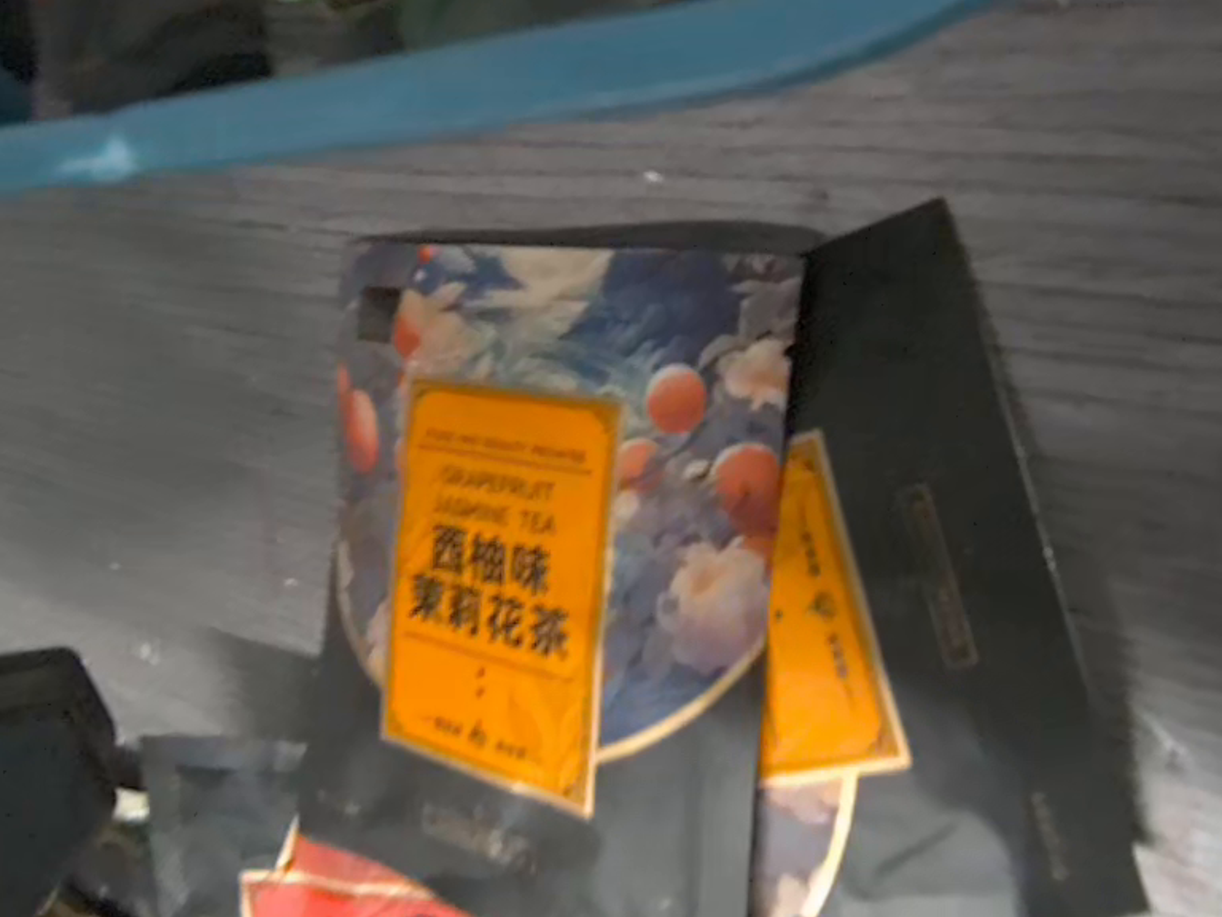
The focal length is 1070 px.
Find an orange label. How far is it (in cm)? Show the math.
Location: (498, 596)
Opposite edges: (486, 777), (512, 393)
Size in pixels = sqrt((512 - 486)^2 + (777 - 393)^2) = 385 px
Actual size: about 5.0 cm
Depth = focal length * actual size / size in pixels = 1070 * 5.0 / 385 = 13.9 cm
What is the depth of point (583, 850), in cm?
14.1
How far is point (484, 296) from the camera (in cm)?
15.0
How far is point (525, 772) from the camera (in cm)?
14.4
